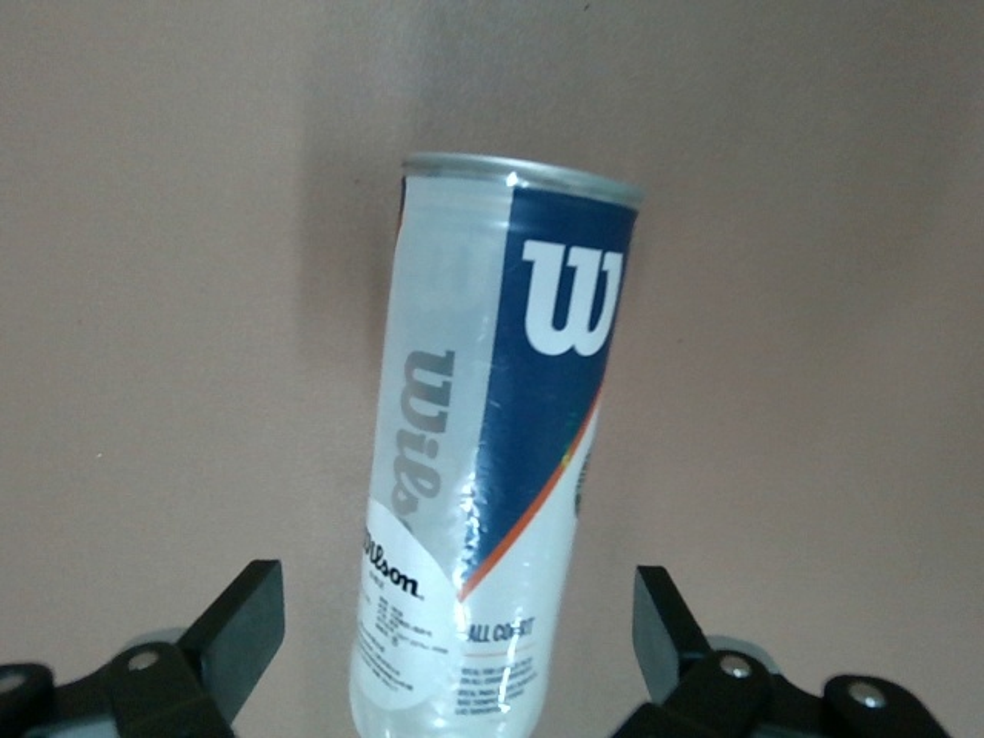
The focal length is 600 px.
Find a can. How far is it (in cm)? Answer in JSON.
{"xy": [511, 245], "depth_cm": 15.8}
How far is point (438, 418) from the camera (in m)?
0.17
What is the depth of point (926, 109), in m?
0.22
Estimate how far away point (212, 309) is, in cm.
23.1
